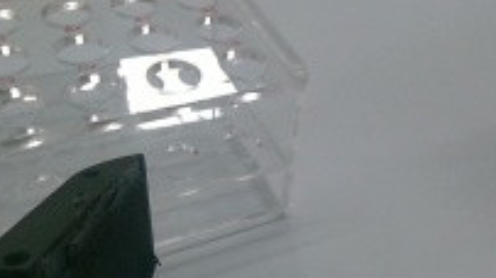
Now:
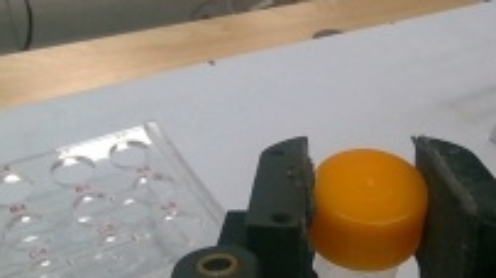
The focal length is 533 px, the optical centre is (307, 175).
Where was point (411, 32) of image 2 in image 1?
out of view
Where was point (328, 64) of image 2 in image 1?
out of view
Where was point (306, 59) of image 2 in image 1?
out of view
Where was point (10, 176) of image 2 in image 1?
[70, 3]
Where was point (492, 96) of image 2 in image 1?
out of view
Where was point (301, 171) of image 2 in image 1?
on the gripper
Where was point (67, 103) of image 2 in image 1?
out of view
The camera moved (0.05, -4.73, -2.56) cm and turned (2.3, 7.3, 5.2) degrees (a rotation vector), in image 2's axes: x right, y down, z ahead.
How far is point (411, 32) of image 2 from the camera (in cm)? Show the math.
In image 1: out of view, so can't triangulate
Depth by eye: about 51.6 cm
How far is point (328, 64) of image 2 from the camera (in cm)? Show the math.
In image 1: out of view, so can't triangulate
Depth by eye: about 44.6 cm
